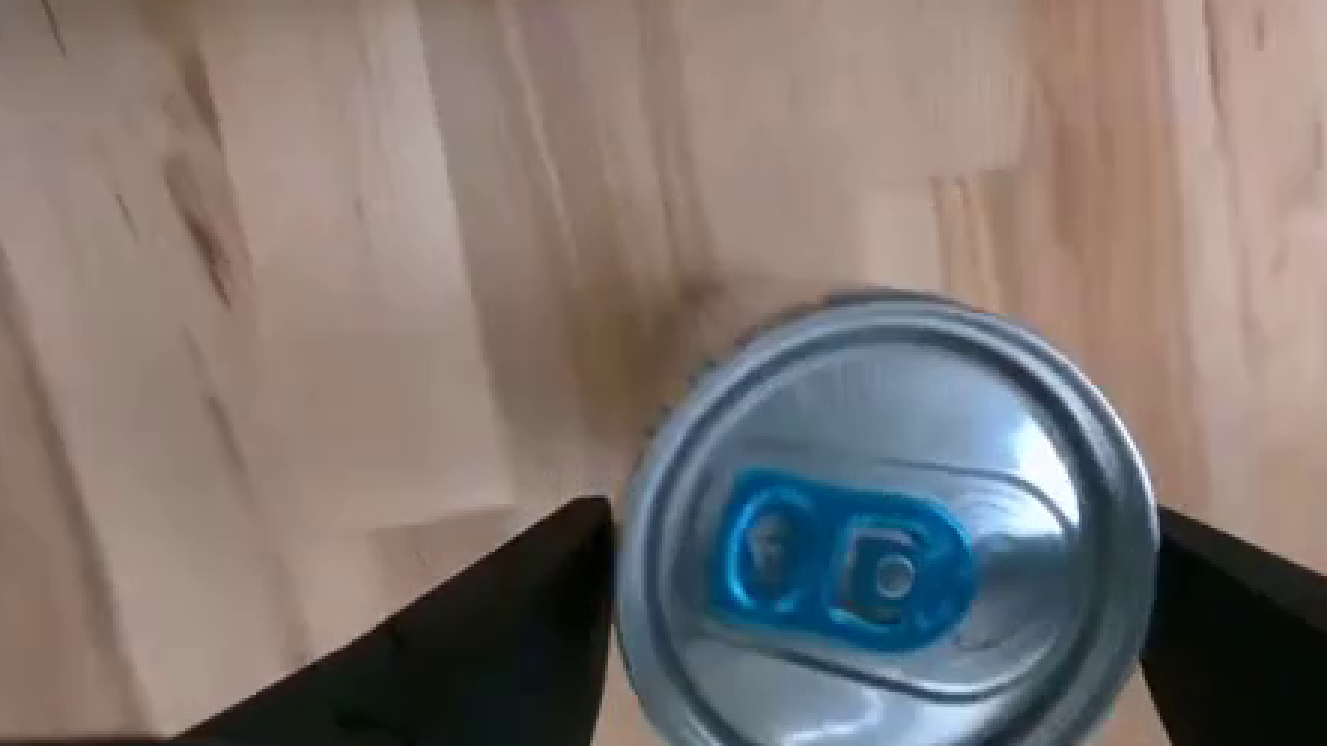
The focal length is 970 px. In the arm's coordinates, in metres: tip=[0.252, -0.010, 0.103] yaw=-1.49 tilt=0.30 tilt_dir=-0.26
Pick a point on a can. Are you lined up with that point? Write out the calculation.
Can: pixel (878, 553)
Where the gripper would land: (892, 537)
Offset right in the picture ≈ -0.006 m
Offset up in the picture ≈ 0.003 m
Picture right, in the arm's axes = (cos(yaw), sin(yaw)) = (cos(-1.49), sin(-1.49)) = (0.081, -0.997)
Picture up, in the arm's axes = (-sin(yaw), cos(yaw)) = (0.997, 0.081)
Move = offset right · picture right + offset up · picture up = -0.006 · (0.081, -0.997) + 0.003 · (0.997, 0.081) = (0.003, 0.006) m
Goal = tip + move = (0.252, -0.010) + (0.003, 0.006) = (0.255, -0.004) m
Distance to move = √(0.003² + 0.006²) = 0.007 m
Lined up (within 0.02 m)? 0.007 < 0.02, so yes
